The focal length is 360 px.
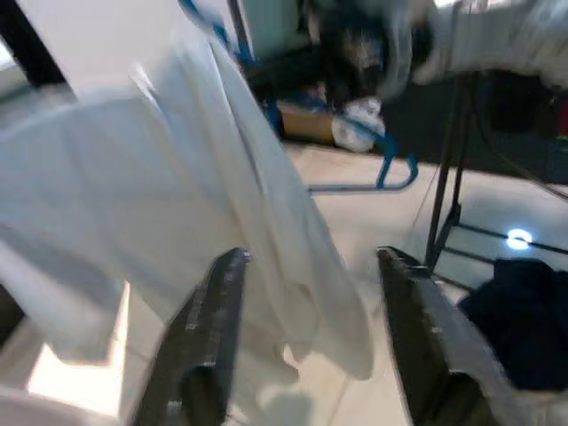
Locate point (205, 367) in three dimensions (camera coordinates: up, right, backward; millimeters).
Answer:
(-29, -15, -67)

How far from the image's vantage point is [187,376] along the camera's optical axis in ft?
0.22

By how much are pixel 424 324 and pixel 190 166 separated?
18.5 cm

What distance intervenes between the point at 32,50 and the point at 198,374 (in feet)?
3.43

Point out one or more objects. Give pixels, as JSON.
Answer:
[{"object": "white shirt", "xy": [178, 204]}]

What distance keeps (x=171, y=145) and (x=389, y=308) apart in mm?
168

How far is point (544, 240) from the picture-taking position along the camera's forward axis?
0.85 metres

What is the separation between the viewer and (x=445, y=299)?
0.08 m

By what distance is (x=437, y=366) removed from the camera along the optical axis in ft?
0.23

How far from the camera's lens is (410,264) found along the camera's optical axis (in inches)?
3.88

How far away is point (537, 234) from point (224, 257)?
975mm

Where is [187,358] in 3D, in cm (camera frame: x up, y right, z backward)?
(-2.8, -1.9, -6.9)

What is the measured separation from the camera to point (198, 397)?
0.07m

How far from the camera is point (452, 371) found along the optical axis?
0.07m

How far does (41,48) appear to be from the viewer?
843mm
